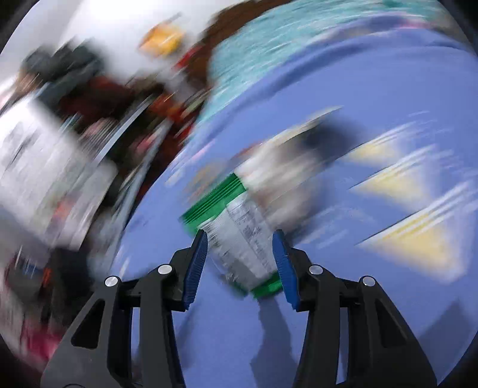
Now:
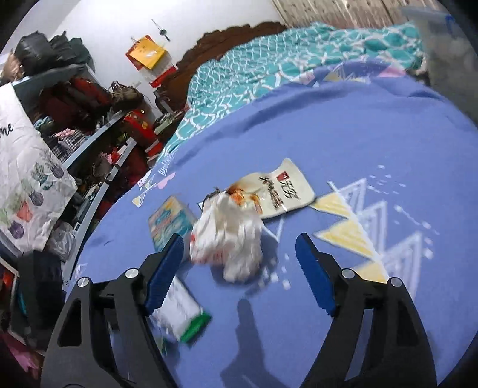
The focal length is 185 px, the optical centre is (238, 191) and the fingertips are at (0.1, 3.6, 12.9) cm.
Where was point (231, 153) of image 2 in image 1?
[261, 117]
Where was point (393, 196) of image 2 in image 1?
[438, 140]
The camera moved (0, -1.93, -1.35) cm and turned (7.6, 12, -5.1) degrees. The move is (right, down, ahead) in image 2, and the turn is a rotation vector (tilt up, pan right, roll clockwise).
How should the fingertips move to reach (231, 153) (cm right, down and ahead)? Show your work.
Match in image 1: (261, 117)
Lens distortion: small
With the camera's turn undone = (261, 117) rotated by (-7.6, -12, 5.1) degrees = (227, 145)
Parallax in y = 145 - 153 = -8 px, too small to triangulate
Estimated depth ≈ 34.4 cm
Right of the camera ≈ -1.4 cm
Down from the camera ≈ -7.2 cm
Offset = (right, down, depth) - fingertips = (-1.4, -7.2, 34.4) - (0.1, 3.6, 12.9) = (-1.5, -10.8, 21.5) cm
Is that point where the fingertips would close? no
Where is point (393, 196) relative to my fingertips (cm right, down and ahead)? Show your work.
Match in image 1: (438, 140)
Lens distortion: too large to triangulate
Estimated depth ≈ 12.6 cm
Right of the camera ≈ 14.3 cm
Down from the camera ≈ 0.4 cm
Offset = (right, down, depth) - fingertips = (14.3, 0.4, 12.6) - (0.1, 3.6, 12.9) = (14.2, -3.2, -0.3) cm
Is that point where the fingertips would close? no
